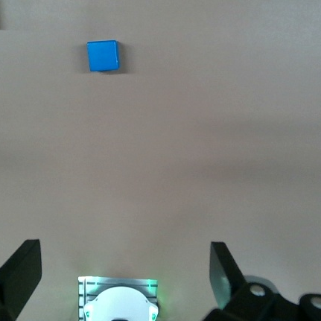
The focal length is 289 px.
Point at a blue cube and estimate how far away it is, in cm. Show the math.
Pixel: (103, 54)
Edge pixels: (102, 40), (104, 70)
Apparent size = √((104 − 102)² + (70 − 40)²) = 30 px
True size ≈ 5.1 cm
Depth = focal length × true size ÷ apparent size = 289 × 5.1 ÷ 30 = 49.1 cm
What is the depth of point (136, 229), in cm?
67.0
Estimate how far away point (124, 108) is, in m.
0.58
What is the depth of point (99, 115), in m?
0.58
